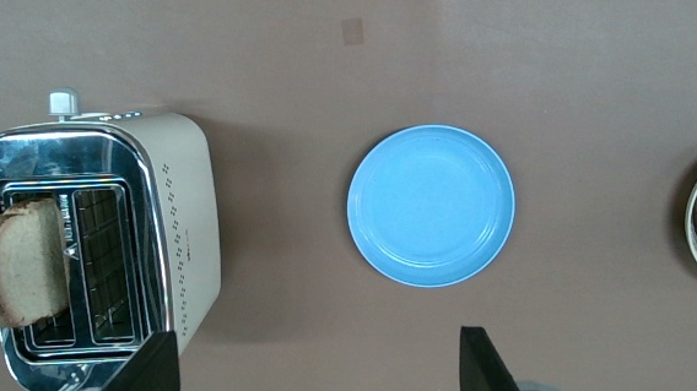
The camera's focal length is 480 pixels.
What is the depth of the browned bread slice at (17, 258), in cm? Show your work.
Actual span ≈ 9.9 cm
Endpoints: (13, 206), (24, 327)
Apparent span = √((24 − 13)² + (327 − 206)²) = 121 px
Distance from the camera = focal length × actual span ÷ apparent span = 480 × 9.9 ÷ 121 = 39.3 cm
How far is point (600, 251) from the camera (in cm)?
59.5
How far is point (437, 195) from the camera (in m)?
0.57
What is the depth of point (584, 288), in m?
0.60
